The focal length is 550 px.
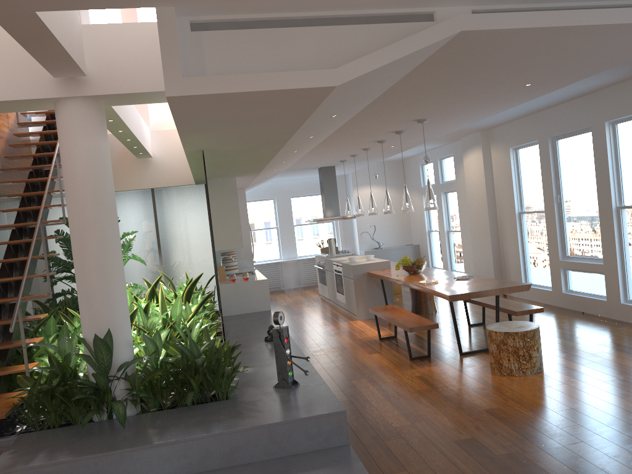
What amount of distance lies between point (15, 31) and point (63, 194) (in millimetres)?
5285

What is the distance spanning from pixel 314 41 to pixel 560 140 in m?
5.41

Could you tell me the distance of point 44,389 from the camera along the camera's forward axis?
364cm

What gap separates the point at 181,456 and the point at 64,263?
4.27m

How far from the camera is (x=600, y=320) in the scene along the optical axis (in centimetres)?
658

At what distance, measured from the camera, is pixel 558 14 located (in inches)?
123

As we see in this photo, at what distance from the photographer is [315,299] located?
425 inches

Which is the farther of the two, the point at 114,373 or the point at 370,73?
the point at 114,373

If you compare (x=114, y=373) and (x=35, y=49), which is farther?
(x=114, y=373)

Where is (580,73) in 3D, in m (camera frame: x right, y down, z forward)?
(2.16, -1.33, 4.46)

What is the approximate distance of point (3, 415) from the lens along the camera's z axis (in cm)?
358

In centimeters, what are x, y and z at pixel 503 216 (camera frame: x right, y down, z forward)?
(301, -32, 876)

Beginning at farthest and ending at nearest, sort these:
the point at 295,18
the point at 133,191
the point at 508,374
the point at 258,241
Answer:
the point at 258,241, the point at 133,191, the point at 508,374, the point at 295,18

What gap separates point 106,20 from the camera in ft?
29.8

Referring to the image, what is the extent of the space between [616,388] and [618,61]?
2.53 m

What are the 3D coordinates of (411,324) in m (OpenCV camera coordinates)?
(0.99, 0.90, 5.67)

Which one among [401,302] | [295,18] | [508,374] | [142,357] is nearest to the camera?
[295,18]

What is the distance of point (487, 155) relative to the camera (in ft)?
29.4

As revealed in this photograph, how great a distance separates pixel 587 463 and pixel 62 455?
3064 millimetres

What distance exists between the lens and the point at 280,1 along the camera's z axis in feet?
9.17

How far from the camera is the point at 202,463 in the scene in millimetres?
3271

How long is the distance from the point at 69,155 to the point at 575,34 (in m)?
3.34
